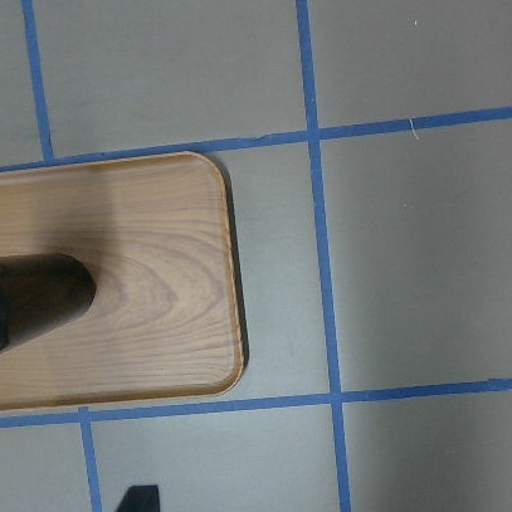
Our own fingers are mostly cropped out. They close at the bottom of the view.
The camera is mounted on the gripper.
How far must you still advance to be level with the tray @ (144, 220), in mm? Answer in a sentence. The forward offset of the tray @ (144, 220) from the gripper's fingertips along the approach axis is 381 millimetres.
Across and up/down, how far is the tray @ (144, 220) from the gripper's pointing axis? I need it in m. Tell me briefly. Shift 0.145 metres left and 0.080 metres up.
